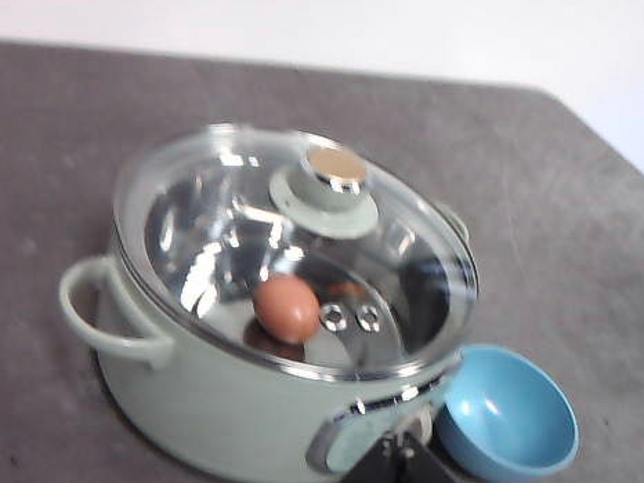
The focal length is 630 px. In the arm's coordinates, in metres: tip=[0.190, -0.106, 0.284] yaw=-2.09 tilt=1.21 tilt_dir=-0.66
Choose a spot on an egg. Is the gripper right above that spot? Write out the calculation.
Egg: at (286, 309)
Where the gripper would land: below the picture
Offset right in the picture ≈ -0.012 m
Offset up in the picture ≈ 0.253 m
Picture right, in the arm's axes = (cos(yaw), sin(yaw)) = (cos(-2.09), sin(-2.09)) = (-0.496, -0.868)
Picture up, in the arm's axes = (-sin(yaw), cos(yaw)) = (0.868, -0.496)
Move = offset right × picture right + offset up × picture up = -0.012 × (-0.496, -0.868) + 0.253 × (0.868, -0.496) = (0.226, -0.115) m
Target = tip + move = (0.190, -0.106) + (0.226, -0.115) = (0.416, -0.221) m
Length of the move = √(0.226² + (-0.115)²) = 0.254 m
Lined up (within 0.02 m)? 0.254 ≥ 0.02, so no
